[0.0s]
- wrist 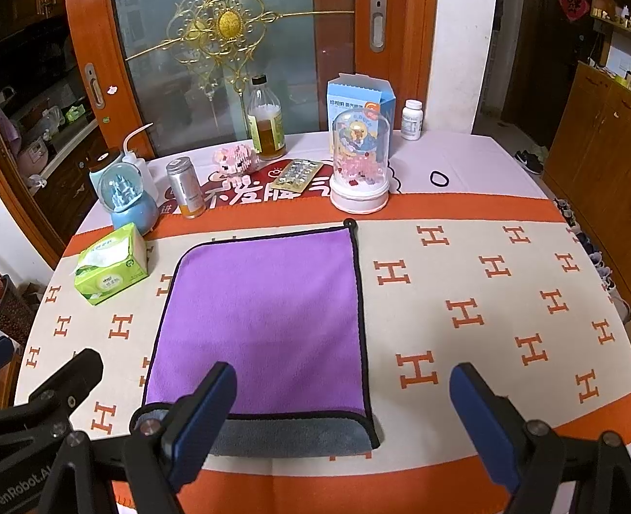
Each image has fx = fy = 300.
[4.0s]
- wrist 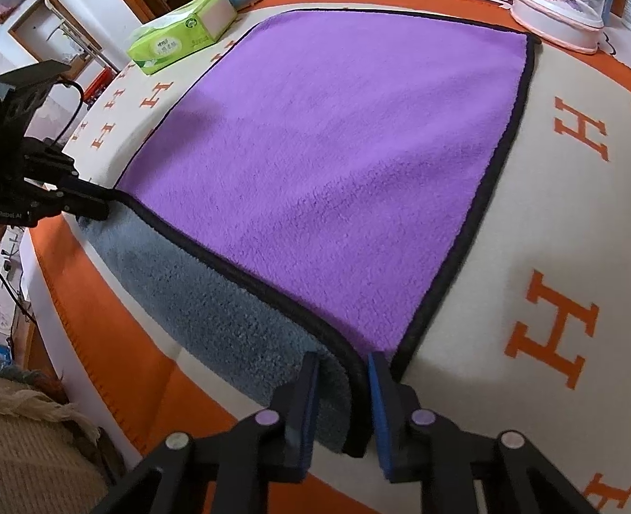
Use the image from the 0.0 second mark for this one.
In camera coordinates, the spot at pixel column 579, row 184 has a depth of 138.4 centimetres.
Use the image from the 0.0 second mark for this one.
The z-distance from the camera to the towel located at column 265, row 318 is 38.2 centimetres.
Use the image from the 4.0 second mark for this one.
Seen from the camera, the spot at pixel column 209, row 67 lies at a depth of 27.3 centimetres.
